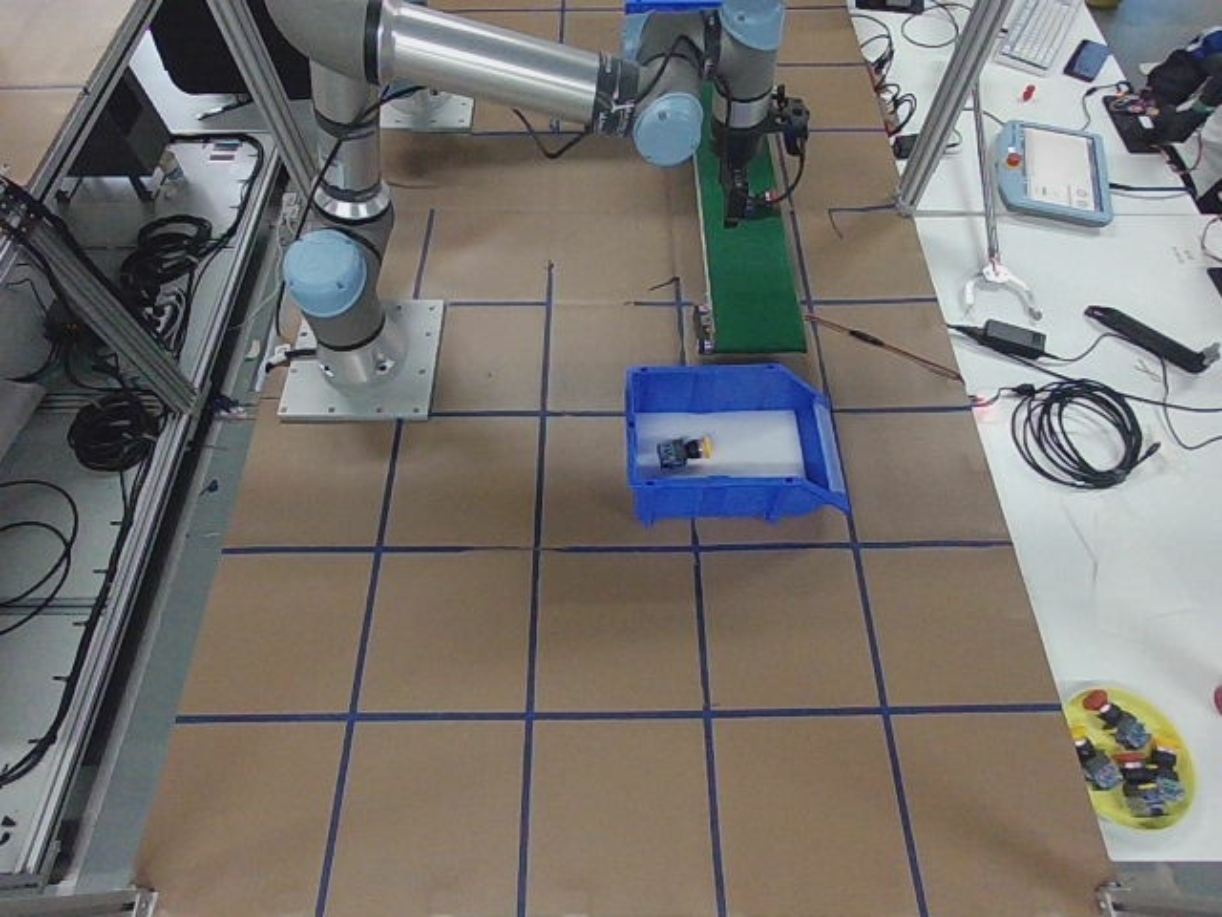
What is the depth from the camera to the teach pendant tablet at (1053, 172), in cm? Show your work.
Edges: (995, 164), (1111, 181)
Physical span: about 23.9 cm
Span in pixels = sqrt((1111 - 995)^2 + (181 - 164)^2) = 117 px
Focal length: about 700 px
Depth = focal length * physical span / span in pixels = 700 * 23.9 / 117 = 143.0 cm
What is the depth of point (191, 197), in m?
2.404
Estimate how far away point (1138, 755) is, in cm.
95.3
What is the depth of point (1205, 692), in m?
1.020
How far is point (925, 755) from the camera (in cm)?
91.1
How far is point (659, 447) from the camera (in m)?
1.091
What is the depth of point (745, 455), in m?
1.101
